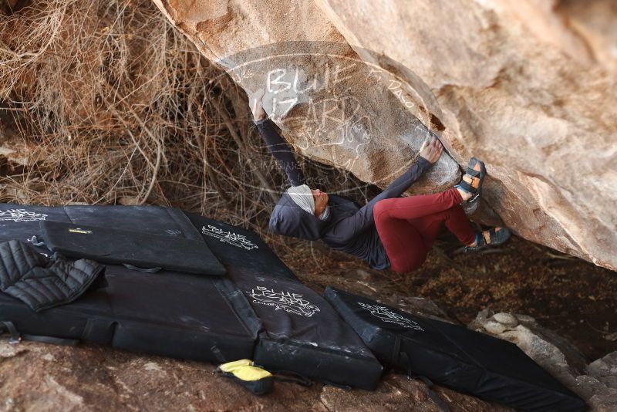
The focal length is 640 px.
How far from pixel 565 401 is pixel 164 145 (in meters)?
3.05

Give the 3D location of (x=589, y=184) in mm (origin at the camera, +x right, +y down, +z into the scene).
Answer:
(867, -65, 1964)

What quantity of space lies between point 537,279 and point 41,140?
3724 mm

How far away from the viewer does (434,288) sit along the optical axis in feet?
15.6

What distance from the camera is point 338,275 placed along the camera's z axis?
183 inches

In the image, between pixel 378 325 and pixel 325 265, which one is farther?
pixel 325 265

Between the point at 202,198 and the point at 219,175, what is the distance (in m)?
0.25

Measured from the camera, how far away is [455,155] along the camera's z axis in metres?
2.99

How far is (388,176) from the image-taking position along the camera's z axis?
327 centimetres

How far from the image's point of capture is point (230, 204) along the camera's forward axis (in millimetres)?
4840

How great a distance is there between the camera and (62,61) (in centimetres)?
421

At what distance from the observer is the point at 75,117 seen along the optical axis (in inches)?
172

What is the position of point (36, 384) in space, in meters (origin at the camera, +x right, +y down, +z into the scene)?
(-0.86, 0.56, 2.01)

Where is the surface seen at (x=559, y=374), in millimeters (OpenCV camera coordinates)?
(1248, 838, 3166)

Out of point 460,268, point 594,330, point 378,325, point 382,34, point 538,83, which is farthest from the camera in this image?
point 460,268

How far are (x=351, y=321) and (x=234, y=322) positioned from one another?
0.60 meters

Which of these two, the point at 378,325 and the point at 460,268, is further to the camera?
the point at 460,268

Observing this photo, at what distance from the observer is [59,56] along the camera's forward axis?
4.20 m

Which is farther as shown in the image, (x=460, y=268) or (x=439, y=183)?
(x=460, y=268)

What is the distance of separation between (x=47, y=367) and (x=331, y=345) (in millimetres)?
1034

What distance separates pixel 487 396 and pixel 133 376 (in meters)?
1.50

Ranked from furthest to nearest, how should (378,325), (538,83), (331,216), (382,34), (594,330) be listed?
(594,330) > (331,216) > (378,325) > (382,34) > (538,83)

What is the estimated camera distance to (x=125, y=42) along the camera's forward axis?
13.7ft
